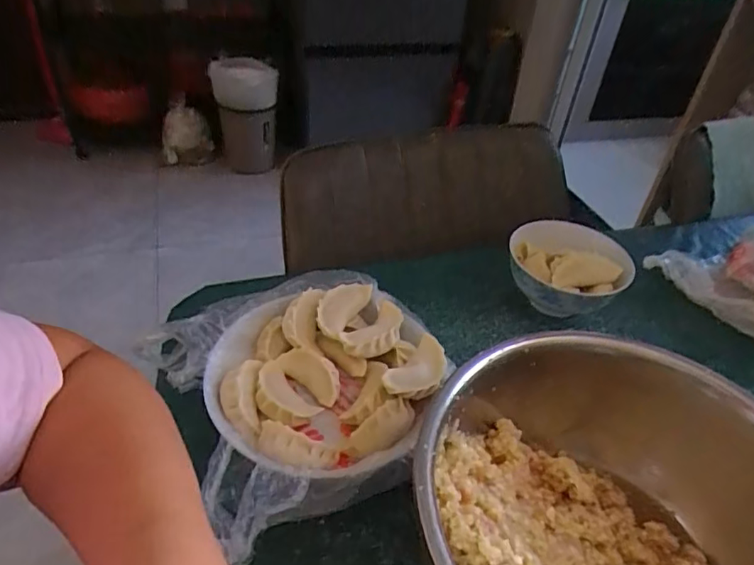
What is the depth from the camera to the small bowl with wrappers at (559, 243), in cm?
57.7
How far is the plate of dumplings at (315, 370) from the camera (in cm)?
45.8
